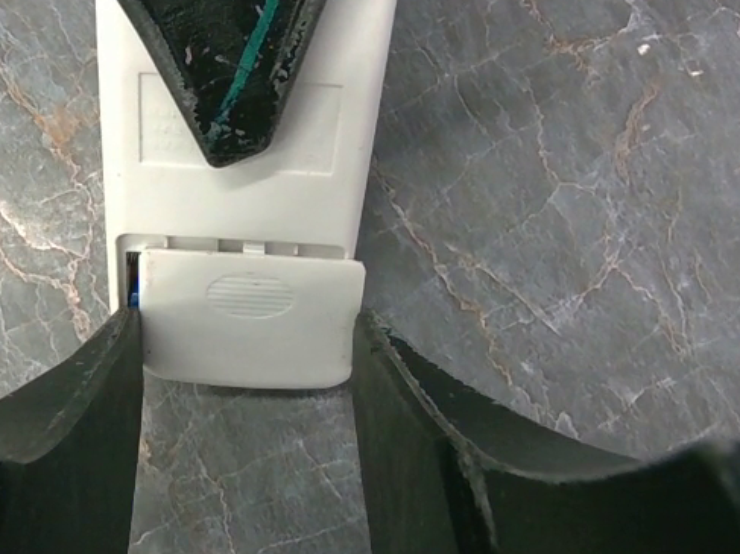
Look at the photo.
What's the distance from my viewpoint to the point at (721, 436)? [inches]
7.3
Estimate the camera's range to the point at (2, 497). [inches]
2.2
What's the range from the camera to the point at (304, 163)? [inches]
5.1
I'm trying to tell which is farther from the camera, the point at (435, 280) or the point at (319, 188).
point at (435, 280)
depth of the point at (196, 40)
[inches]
4.0
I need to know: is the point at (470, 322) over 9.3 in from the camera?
Nope
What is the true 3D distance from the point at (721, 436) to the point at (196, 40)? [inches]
6.4
